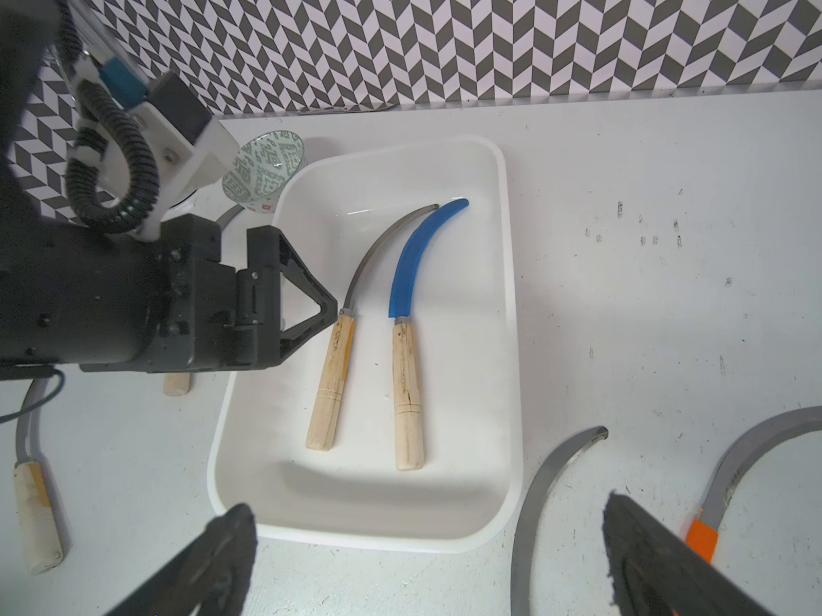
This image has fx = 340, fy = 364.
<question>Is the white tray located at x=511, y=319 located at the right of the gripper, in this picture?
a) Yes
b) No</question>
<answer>a) Yes</answer>
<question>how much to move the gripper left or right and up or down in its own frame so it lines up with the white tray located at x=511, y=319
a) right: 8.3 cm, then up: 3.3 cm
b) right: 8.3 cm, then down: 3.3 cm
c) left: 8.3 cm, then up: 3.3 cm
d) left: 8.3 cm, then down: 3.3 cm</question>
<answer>b) right: 8.3 cm, then down: 3.3 cm</answer>
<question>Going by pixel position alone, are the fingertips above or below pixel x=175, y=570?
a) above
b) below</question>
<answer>a) above</answer>
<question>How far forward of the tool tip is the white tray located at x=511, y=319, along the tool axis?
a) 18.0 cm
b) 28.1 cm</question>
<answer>a) 18.0 cm</answer>
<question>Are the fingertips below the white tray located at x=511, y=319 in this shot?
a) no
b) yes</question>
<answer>b) yes</answer>
